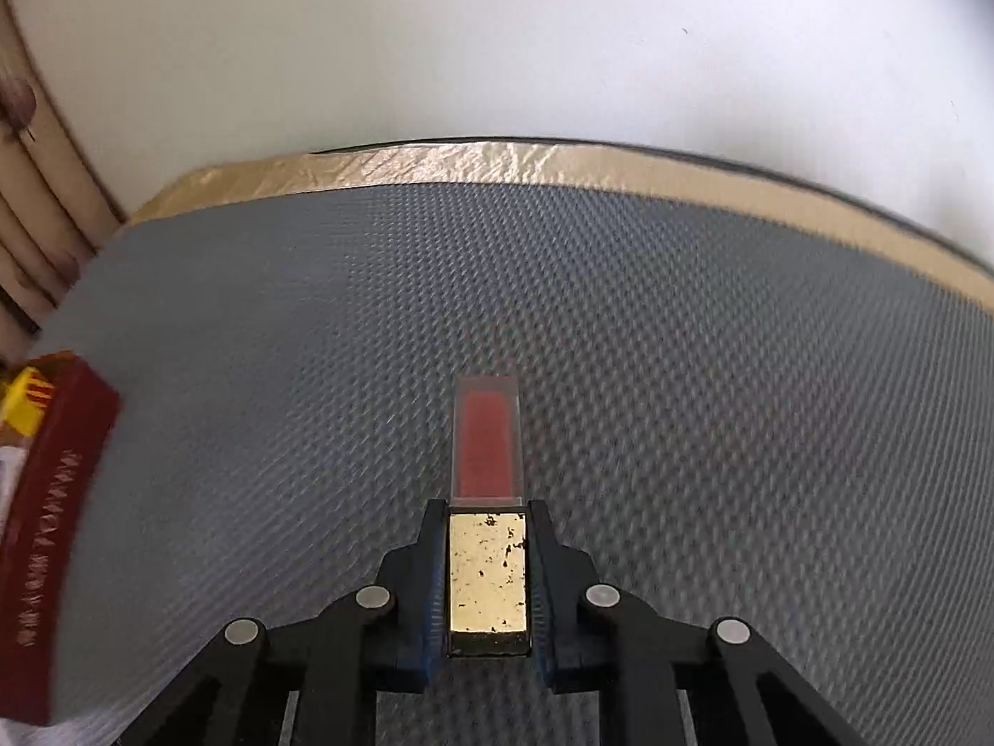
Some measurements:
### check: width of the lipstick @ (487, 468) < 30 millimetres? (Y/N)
Y.

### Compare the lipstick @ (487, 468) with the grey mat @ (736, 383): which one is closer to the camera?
The lipstick.

